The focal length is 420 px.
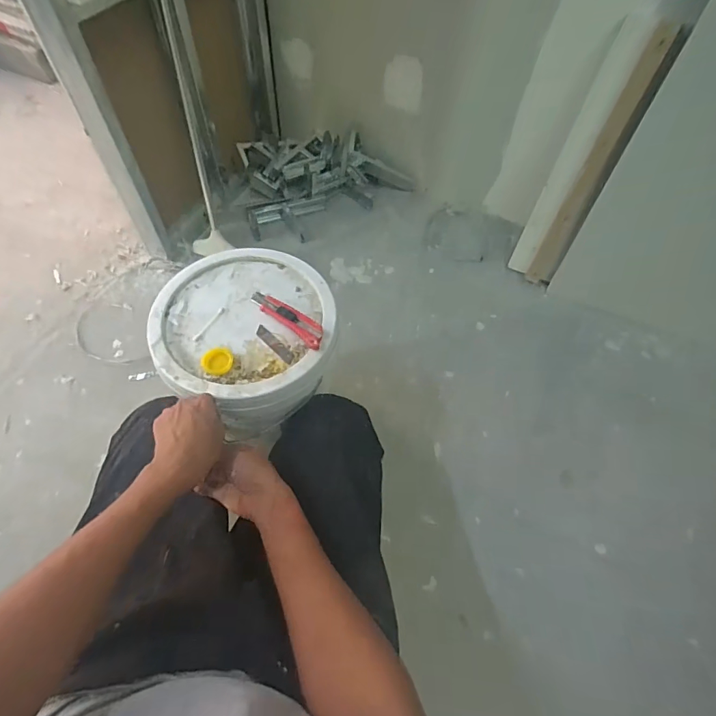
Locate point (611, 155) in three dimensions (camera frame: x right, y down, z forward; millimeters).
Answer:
(556, -445, 947)

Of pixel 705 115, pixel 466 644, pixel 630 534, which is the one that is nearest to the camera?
pixel 466 644

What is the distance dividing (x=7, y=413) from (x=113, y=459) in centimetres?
53.5

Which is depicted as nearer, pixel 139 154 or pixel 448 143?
pixel 139 154

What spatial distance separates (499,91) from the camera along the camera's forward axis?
3.581 ft

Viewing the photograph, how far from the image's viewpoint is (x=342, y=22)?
1.13m

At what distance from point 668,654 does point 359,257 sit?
108.0 cm

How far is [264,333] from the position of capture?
2.136ft

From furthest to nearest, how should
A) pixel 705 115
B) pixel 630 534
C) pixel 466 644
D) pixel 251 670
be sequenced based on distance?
pixel 705 115 > pixel 630 534 > pixel 466 644 > pixel 251 670

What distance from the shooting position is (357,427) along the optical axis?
2.184ft

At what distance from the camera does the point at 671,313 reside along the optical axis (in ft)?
3.65

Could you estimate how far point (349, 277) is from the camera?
3.911ft

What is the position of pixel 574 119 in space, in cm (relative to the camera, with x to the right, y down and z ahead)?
(49.2, -54.1, 97.8)

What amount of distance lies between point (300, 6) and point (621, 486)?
1.41 meters

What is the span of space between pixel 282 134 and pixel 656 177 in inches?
42.73

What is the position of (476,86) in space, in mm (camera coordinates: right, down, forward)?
(308, -709, 1118)

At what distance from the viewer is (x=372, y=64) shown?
1.19m

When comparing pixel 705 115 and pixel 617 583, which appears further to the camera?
pixel 705 115

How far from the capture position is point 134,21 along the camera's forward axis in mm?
880

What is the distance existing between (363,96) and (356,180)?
22.9 cm

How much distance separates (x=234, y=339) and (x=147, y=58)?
763 mm

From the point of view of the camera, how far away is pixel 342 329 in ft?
3.59
